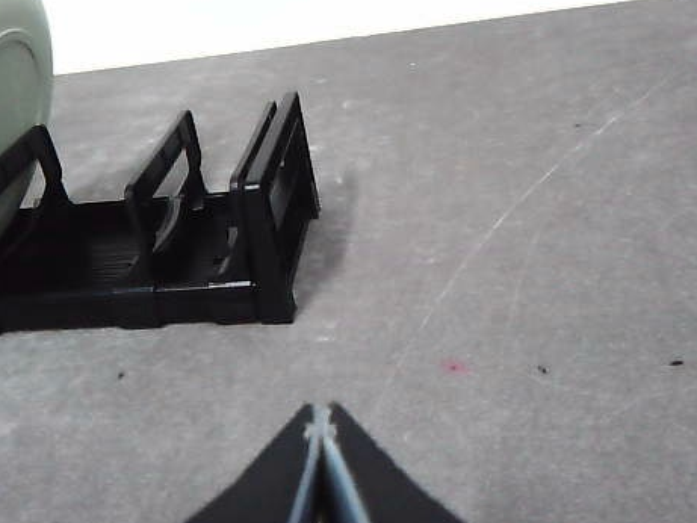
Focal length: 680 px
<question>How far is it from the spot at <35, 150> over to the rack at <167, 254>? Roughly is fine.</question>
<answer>11 cm</answer>
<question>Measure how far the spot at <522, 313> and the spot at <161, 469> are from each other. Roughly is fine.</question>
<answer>18 cm</answer>
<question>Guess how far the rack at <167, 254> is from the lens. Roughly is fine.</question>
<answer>38 cm</answer>
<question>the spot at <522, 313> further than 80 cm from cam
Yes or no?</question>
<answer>No</answer>
